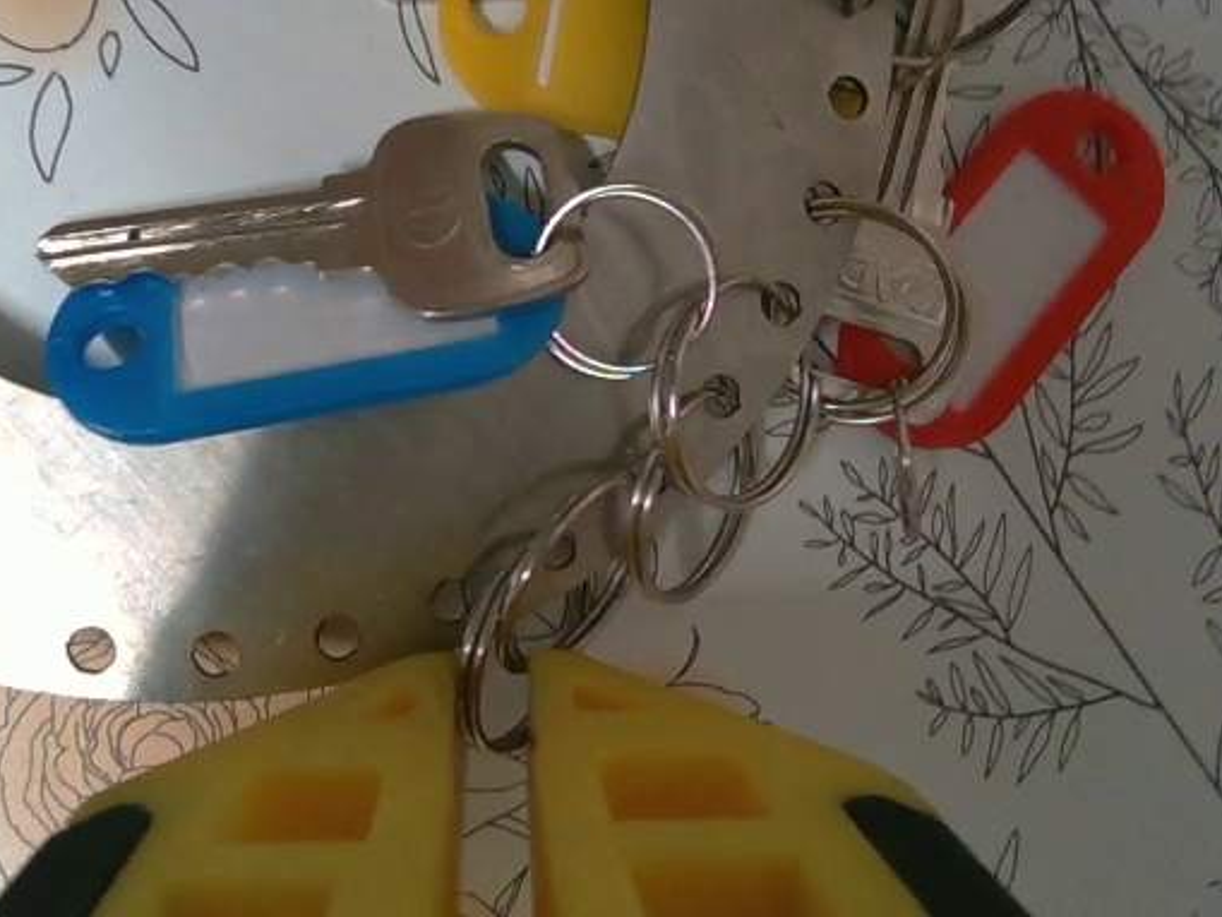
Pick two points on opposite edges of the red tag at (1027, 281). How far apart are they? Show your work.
Physical span ≈ 2.0 cm
Endpoints: (951, 221), (1079, 323)
Apparent span = √((1079 - 951)² + (323 - 221)²) = 164 px
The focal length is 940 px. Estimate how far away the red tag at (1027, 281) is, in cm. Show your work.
Distance from the camera = focal length × physical span / apparent span = 940 × 2.0 / 164 = 11.5 cm
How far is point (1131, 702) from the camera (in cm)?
11.6
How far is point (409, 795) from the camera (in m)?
0.065
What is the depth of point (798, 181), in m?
0.100
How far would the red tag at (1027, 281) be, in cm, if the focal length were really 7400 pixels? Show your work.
Distance from the camera = focal length × physical span / apparent span = 7400 × 2.0 / 164 = 90.2 cm
